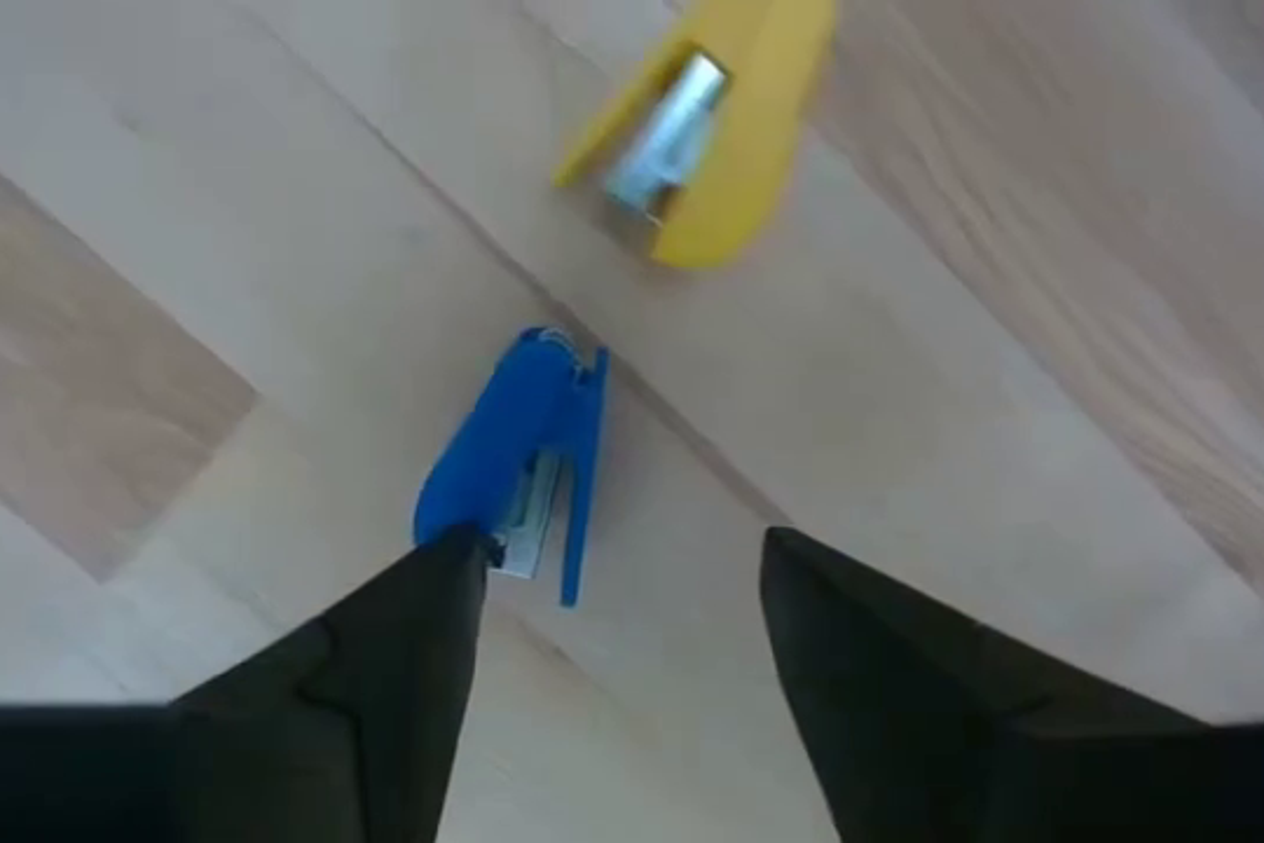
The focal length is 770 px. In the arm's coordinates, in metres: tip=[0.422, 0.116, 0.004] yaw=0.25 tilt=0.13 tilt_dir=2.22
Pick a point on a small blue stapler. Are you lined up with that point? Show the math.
Small blue stapler: at (516, 471)
Going straight down, the gripper lands at: (622, 514)
Gap right in the picture ≈ -0.017 m
Gap up in the picture ≈ 0.011 m
Picture right, in the arm's axes = (cos(yaw), sin(yaw)) = (cos(0.25), sin(0.25)) = (0.969, 0.247)
Picture up, in the arm's axes = (-sin(yaw), cos(yaw)) = (-0.247, 0.969)
Move = gap right * picture right + gap up * picture up = -0.017 * (0.969, 0.247) + 0.011 * (-0.247, 0.969) = (-0.019, 0.006) m
New position = tip + move = (0.422, 0.116) + (-0.019, 0.006) = (0.403, 0.122) m
Distance to move = sqrt((-0.019)^2 + 0.006^2) = 0.01992 m
Lined up (within 0.02 m)? 0.01992 < 0.02, so yes
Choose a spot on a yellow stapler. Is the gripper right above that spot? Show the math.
Yellow stapler: at (703, 127)
Going straight down, the gripper lands at: (622, 514)
Gap right in the picture ≈ 0.008 m
Gap up in the picture ≈ 0.059 m
Picture right, in the arm's axes = (cos(yaw), sin(yaw)) = (cos(0.25), sin(0.25)) = (0.969, 0.247)
Picture up, in the arm's axes = (-sin(yaw), cos(yaw)) = (-0.247, 0.969)
Move = gap right * picture right + gap up * picture up = 0.008 * (0.969, 0.247) + 0.059 * (-0.247, 0.969) = (-0.007, 0.059) m
New position = tip + move = (0.422, 0.116) + (-0.007, 0.059) = (0.415, 0.175) m
Distance to move = sqrt((-0.007)^2 + 0.059^2) = 0.059 m
Lined up (within 0.02 m)? 0.059 >= 0.02, so no
